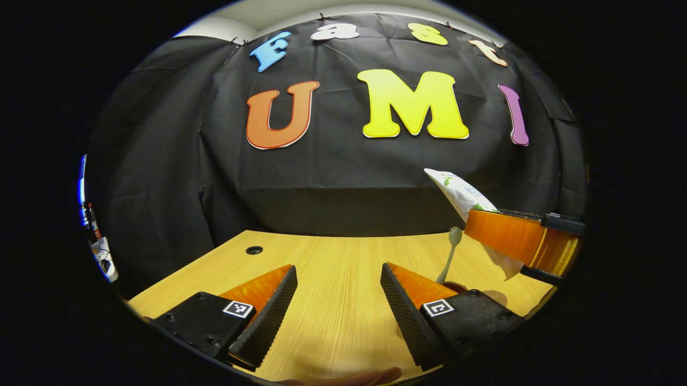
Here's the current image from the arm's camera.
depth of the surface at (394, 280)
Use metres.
0.113 m
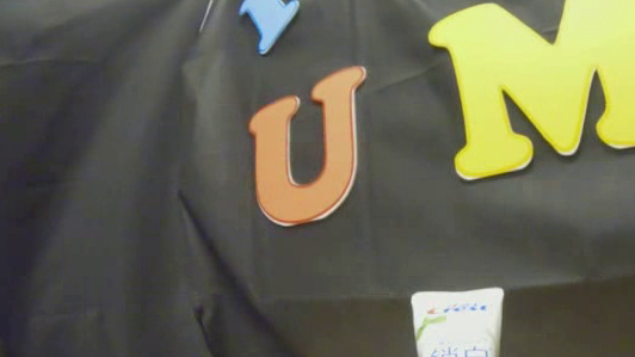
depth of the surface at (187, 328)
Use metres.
0.947 m
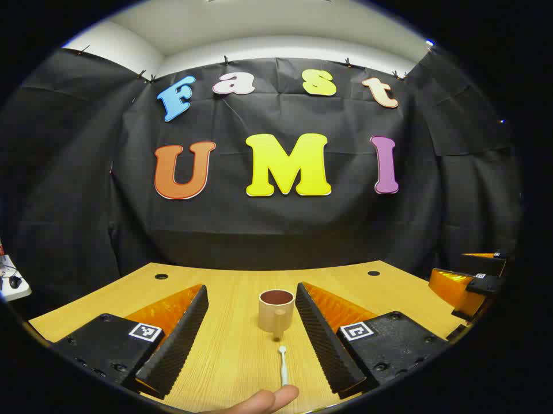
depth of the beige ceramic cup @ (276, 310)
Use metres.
0.284 m
